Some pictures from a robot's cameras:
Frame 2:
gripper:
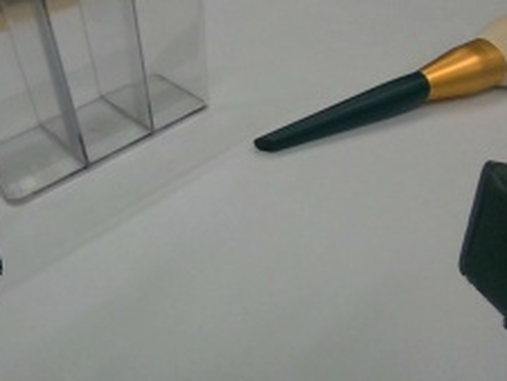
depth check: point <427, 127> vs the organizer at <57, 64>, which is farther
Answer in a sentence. It's point <427, 127>.
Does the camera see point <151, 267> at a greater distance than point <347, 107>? No.
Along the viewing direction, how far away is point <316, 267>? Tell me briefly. 19.6 centimetres, roughly.
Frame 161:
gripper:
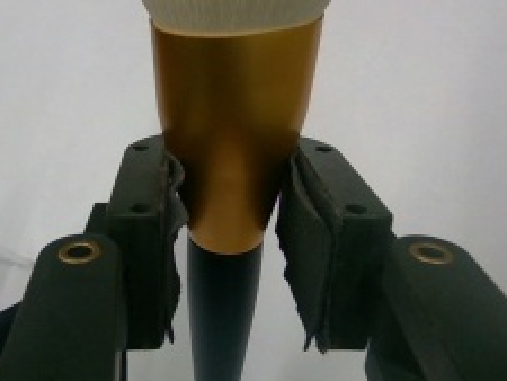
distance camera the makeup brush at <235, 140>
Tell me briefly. Roughly 8.4 centimetres.
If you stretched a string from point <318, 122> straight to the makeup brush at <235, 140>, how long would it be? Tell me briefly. Around 15.0 centimetres.
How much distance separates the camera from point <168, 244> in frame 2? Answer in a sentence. It's roughly 20.3 centimetres from the lens.
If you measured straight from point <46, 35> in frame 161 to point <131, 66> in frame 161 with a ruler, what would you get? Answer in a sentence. That's roughly 6.9 centimetres.
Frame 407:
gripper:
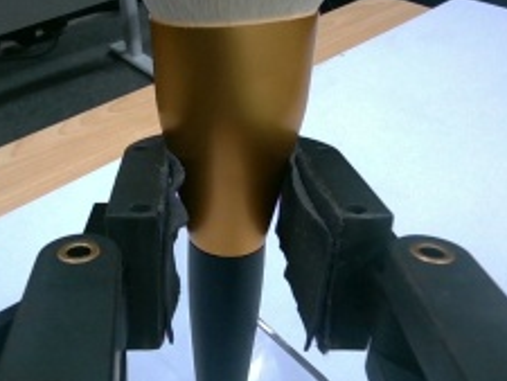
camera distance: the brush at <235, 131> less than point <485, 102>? Yes.
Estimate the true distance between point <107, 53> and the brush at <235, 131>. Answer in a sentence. It's about 204.0 centimetres.
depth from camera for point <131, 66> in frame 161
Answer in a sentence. I'd estimate 26.3 centimetres.
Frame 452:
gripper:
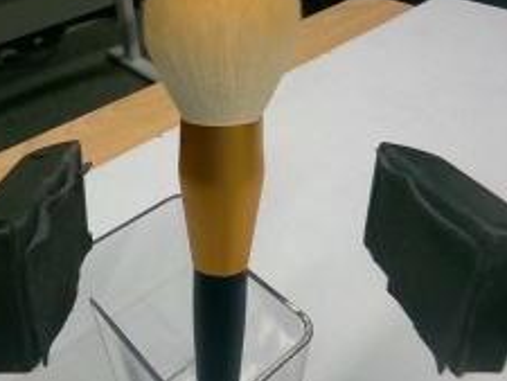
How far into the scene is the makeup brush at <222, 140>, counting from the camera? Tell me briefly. Around 12.7 centimetres.
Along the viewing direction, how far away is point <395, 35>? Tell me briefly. Around 50.5 centimetres.
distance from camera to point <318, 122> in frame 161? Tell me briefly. 22.9 centimetres or so.
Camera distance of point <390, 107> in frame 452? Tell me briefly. 40.2 centimetres, roughly.
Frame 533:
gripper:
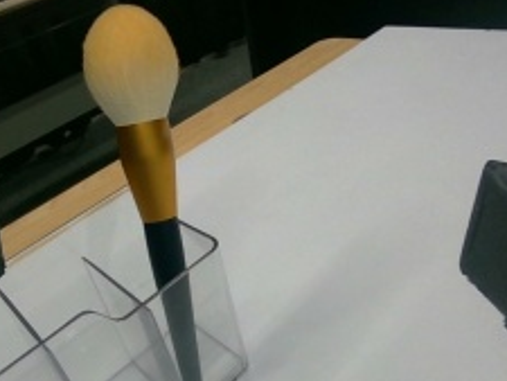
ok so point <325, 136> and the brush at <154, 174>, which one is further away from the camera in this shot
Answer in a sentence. Point <325, 136> is farther.
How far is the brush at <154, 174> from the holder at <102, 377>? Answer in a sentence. It's about 8.7 centimetres.
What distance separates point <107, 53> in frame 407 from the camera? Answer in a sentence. Point <107, 53> in frame 407 sits about 196.3 centimetres away.
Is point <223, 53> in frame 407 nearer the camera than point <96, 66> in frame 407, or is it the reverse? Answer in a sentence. Point <223, 53> in frame 407 is in front.
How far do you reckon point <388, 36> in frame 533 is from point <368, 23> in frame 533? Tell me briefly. Around 72.0 centimetres.
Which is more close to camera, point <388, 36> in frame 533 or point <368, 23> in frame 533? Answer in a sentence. Point <388, 36> in frame 533 is in front.
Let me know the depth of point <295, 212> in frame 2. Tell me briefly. 21.8 centimetres, roughly.
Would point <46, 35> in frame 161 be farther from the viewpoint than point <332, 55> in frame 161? Yes.
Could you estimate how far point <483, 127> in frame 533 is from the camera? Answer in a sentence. It's roughly 42.4 centimetres from the lens.
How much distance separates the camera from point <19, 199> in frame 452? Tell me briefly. 7.9 centimetres, roughly.
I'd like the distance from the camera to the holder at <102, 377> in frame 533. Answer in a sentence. I'd estimate 18.8 centimetres.
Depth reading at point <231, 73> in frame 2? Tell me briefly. Close to 31.8 centimetres.
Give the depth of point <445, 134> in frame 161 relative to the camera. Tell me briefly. Estimated at 21.6 centimetres.
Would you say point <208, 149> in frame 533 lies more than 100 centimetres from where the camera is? No.
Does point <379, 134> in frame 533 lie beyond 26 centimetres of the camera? Yes.
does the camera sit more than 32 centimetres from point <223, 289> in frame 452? No.
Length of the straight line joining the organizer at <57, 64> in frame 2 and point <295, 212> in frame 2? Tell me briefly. About 12.1 centimetres, straight-line.
